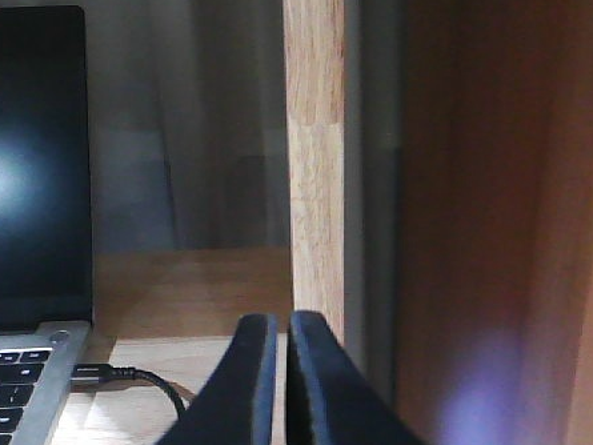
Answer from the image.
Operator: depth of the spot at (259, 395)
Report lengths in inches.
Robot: 3.5 inches
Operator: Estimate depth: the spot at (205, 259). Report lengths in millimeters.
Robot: 566 millimeters
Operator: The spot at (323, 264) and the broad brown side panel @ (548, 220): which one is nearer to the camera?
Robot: The spot at (323, 264)
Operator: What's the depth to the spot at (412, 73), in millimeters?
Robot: 630 millimeters
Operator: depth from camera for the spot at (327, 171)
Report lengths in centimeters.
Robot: 21.8 centimeters
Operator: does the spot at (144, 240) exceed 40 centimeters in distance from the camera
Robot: Yes
